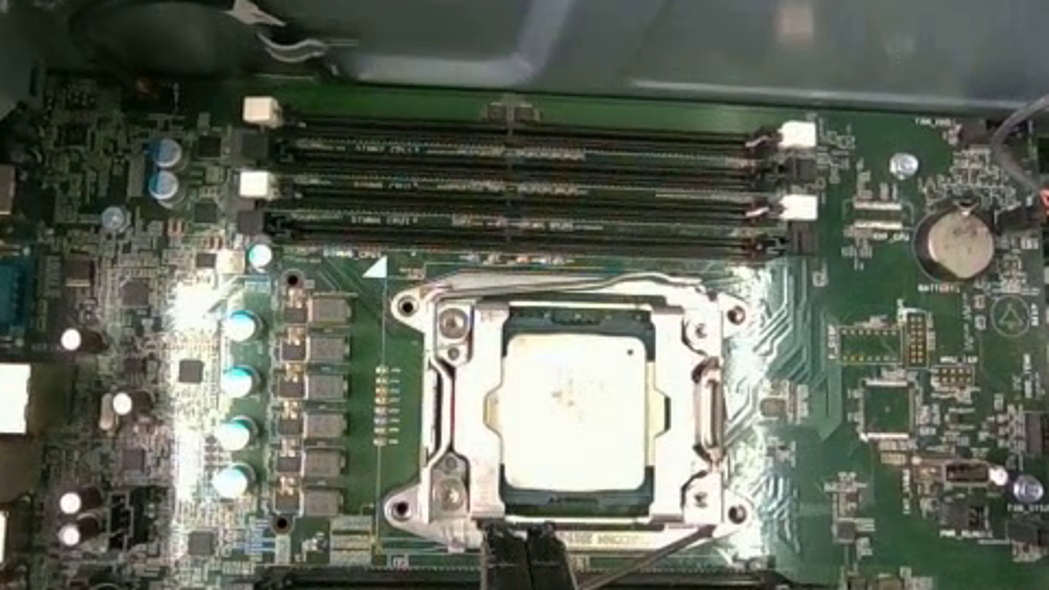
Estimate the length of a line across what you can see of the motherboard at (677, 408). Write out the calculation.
True size ≈ 28.5 cm
Opposite edges: (64, 408), (1045, 408)
Apparent size = 1045 - 64 = 981 px
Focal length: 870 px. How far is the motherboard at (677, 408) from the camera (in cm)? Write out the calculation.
Distance from the camera = focal length · true size / apparent size = 870 · 28.5 / 981 = 25.3 cm
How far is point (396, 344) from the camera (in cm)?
24.6
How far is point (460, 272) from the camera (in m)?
0.25
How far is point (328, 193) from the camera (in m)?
0.25
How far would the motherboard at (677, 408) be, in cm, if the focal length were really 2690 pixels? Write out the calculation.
Distance from the camera = focal length · true size / apparent size = 2690 · 28.5 / 981 = 78.1 cm
